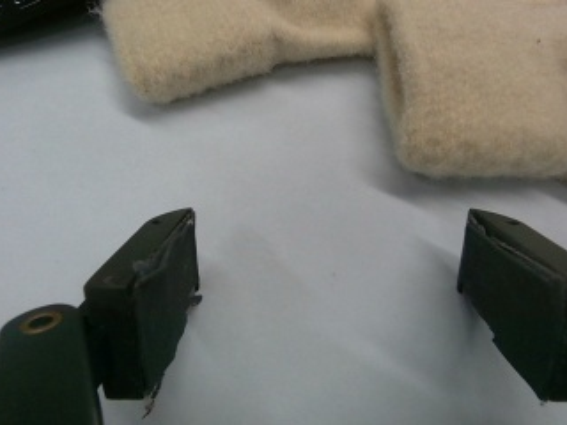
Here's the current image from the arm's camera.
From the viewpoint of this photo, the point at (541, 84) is 11.4 centimetres away.
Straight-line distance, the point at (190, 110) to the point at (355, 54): 6.5 centimetres.
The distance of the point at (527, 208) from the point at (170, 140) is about 11.7 centimetres.
